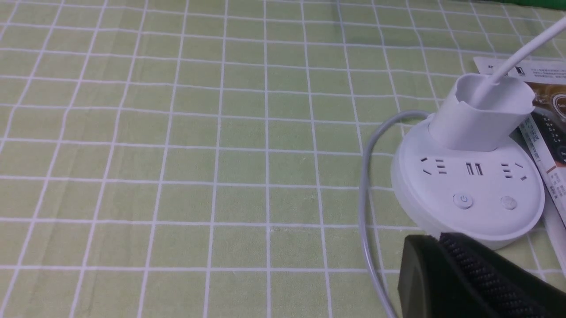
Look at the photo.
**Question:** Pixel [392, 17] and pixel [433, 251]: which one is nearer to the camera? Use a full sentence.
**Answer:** Of pixel [392, 17] and pixel [433, 251], the camera is closer to pixel [433, 251].

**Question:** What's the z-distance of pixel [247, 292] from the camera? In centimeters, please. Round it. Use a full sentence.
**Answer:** From the lens, pixel [247, 292] is about 31 cm away.

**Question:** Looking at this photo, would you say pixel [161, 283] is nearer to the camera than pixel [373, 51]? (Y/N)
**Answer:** Y

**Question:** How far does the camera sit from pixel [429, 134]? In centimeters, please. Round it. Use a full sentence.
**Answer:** The distance between the lens and pixel [429, 134] is 38 cm.

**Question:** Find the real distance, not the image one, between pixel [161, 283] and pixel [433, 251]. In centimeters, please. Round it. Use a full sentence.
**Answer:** Going straight from pixel [161, 283] to pixel [433, 251] covers 25 cm.

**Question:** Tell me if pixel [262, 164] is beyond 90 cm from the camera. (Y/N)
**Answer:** N

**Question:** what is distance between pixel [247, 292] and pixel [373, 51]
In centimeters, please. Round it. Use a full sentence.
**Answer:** The distance separating pixel [247, 292] and pixel [373, 51] is roughly 32 cm.

